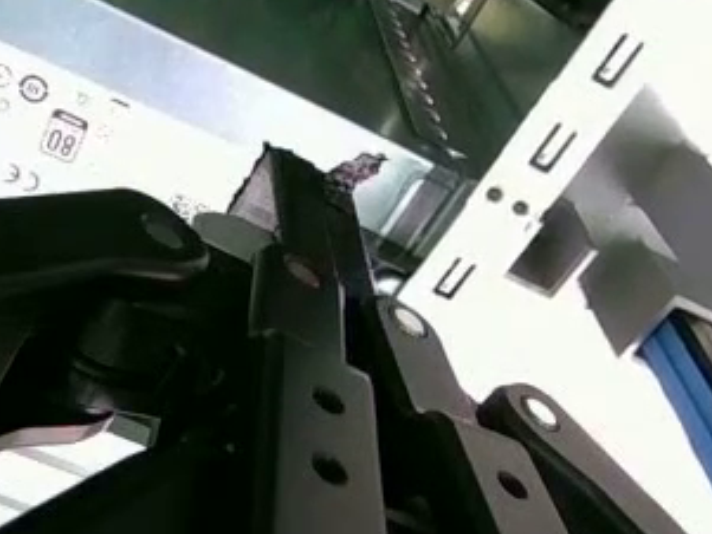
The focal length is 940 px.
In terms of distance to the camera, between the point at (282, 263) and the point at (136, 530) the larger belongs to the point at (282, 263).
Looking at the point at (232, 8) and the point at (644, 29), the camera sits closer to the point at (644, 29).
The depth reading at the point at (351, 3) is 12 in.
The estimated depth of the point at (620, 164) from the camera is 16 in.
